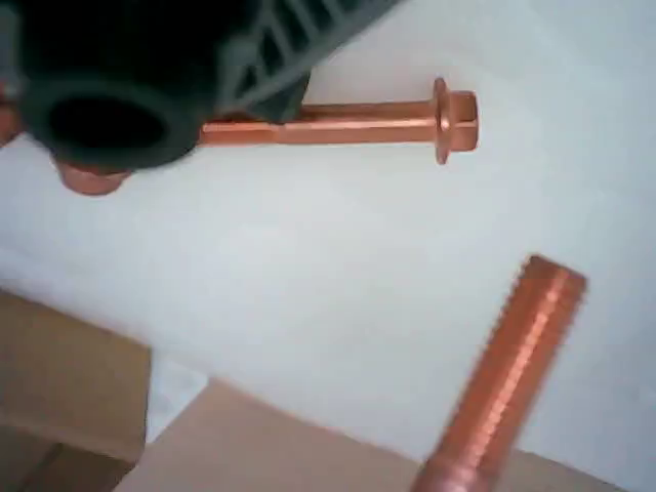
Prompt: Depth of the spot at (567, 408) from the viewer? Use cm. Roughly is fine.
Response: 20 centimeters

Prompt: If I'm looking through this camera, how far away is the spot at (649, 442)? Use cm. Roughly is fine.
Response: 19 centimeters

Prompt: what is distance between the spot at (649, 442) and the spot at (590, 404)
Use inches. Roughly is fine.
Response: 1 inch

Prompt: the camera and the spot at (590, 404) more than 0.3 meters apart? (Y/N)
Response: N

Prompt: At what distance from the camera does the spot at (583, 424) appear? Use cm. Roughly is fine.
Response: 20 centimeters

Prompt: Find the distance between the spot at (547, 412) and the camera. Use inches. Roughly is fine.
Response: 8 inches

